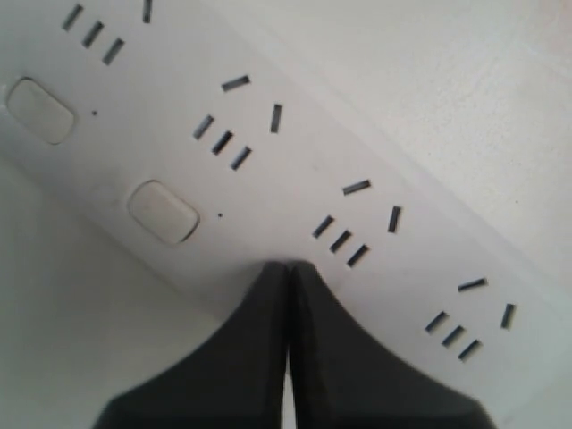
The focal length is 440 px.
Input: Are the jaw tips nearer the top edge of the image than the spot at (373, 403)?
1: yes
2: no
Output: 1
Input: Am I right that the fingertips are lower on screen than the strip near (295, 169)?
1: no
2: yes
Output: 2
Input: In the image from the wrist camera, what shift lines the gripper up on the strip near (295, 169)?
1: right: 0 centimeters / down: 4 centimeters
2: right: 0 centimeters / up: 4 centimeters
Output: 2
